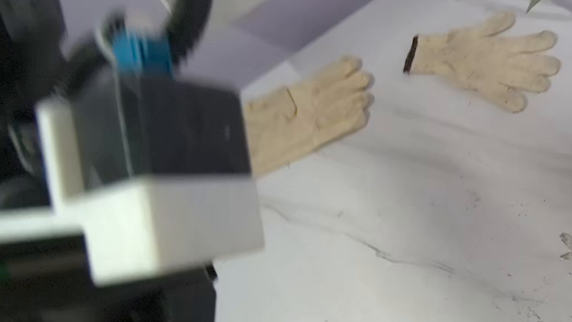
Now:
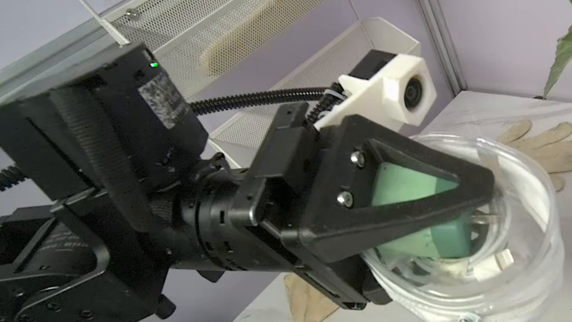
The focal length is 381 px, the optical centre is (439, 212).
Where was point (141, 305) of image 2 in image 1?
moved
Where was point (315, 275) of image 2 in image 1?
moved
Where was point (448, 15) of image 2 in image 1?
out of view
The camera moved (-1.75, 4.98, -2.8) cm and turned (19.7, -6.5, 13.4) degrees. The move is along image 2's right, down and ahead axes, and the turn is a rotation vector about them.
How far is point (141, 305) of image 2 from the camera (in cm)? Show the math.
In image 1: it moved, so can't triangulate
Depth: about 20.4 cm
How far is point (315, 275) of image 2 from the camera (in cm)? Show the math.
In image 1: it moved, so can't triangulate
Depth: about 18.2 cm
